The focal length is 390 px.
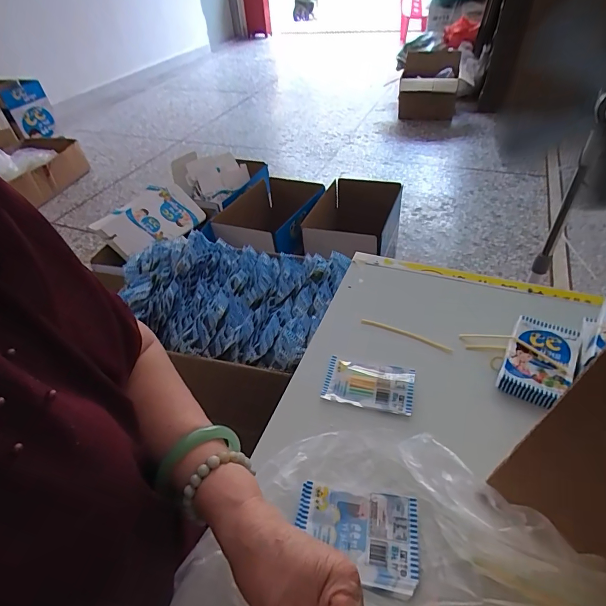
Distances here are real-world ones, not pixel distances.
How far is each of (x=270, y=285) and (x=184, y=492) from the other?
489 millimetres

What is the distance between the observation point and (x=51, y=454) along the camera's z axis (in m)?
0.211

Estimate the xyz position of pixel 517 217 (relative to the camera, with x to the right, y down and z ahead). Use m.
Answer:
(1.018, -0.407, 1.840)

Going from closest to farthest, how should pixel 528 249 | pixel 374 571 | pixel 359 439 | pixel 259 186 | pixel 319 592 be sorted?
pixel 319 592, pixel 374 571, pixel 359 439, pixel 259 186, pixel 528 249

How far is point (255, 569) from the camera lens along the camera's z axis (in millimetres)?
249

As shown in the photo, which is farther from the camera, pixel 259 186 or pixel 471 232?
pixel 471 232

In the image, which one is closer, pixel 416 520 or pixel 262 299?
pixel 416 520

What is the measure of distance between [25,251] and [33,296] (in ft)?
0.090

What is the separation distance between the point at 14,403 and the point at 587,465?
332 millimetres

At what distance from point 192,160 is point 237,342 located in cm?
89.7

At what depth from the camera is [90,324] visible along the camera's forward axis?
28.8 cm

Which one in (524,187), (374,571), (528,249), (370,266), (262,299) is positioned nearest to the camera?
(374,571)

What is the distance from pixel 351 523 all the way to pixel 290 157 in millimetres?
2571

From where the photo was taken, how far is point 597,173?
2.819 feet

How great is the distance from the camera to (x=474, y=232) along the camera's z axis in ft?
5.949

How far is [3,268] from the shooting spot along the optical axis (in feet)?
0.729

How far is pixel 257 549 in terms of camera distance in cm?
25.4

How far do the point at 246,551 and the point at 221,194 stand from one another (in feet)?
3.832

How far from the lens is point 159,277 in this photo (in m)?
0.746

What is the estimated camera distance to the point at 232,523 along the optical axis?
0.271 metres

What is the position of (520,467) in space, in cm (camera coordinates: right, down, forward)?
(15.4, 11.7, 27.5)

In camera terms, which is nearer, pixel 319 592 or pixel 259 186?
pixel 319 592

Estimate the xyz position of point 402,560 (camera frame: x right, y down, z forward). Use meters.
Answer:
(0.084, 0.219, 0.329)
